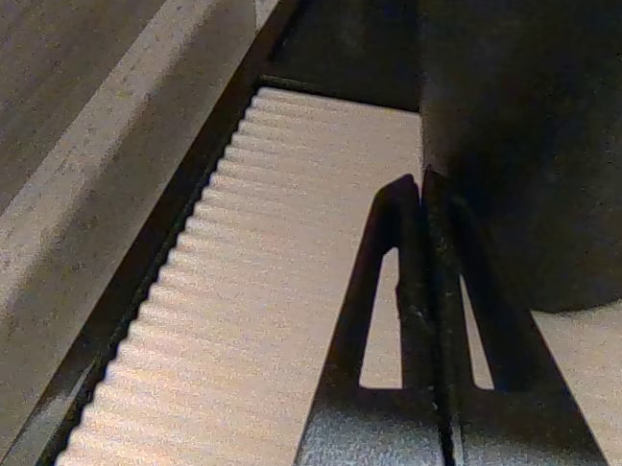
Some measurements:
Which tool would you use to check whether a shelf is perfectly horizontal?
A spirit level

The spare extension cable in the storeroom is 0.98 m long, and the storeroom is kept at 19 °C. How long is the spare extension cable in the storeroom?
0.98 m

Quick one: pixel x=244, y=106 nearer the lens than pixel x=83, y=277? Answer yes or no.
Yes.

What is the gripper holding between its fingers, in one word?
Nothing

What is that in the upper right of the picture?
A dark object with a rounded edge

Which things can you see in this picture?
There is a black two-fingered gripper, a pale ridged surface with a dark border, a dark rounded object, and a greyish-brown surface on the left.

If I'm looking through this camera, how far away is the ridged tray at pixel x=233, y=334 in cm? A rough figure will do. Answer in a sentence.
As far as I can tell, the ridged tray at pixel x=233, y=334 is 14 cm from the camera.

